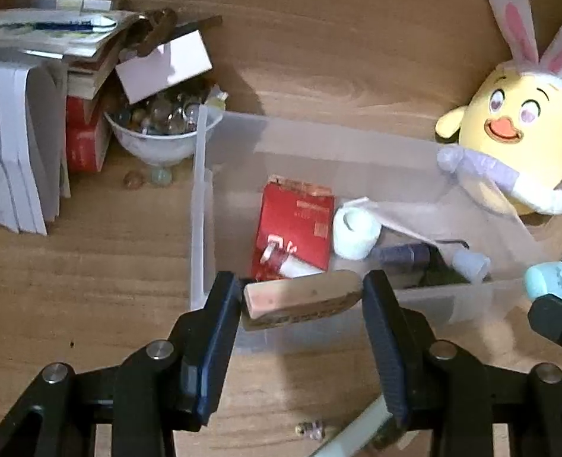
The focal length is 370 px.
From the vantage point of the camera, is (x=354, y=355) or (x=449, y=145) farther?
(x=449, y=145)

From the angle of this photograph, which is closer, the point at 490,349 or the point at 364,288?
the point at 364,288

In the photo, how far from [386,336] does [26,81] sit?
20.7 centimetres

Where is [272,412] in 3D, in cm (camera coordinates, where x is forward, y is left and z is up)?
(19.7, 0.7, -11.0)

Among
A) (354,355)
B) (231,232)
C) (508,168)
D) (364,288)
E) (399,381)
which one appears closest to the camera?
(399,381)

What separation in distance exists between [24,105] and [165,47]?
12.4cm

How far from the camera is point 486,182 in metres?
0.29

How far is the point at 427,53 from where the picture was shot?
35.6 centimetres

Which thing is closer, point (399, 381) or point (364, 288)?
point (399, 381)

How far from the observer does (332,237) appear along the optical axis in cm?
28.1

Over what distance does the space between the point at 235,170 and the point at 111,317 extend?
154 millimetres

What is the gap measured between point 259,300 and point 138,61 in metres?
0.22

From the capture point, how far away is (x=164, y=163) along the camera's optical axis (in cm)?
29.5

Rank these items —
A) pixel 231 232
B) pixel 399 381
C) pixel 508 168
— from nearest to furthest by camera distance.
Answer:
pixel 399 381 < pixel 231 232 < pixel 508 168

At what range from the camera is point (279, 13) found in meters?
0.30

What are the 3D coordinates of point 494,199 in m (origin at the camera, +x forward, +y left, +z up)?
(0.285, -0.190, 0.022)

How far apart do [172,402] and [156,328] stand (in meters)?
0.16

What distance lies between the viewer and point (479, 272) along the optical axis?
0.23 meters

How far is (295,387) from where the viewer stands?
21.1 cm

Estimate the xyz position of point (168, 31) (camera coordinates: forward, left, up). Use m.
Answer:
(0.239, 0.088, 0.147)

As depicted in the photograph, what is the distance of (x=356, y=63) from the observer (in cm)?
35.5

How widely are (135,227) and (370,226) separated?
184mm

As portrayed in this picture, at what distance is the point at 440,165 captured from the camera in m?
0.33
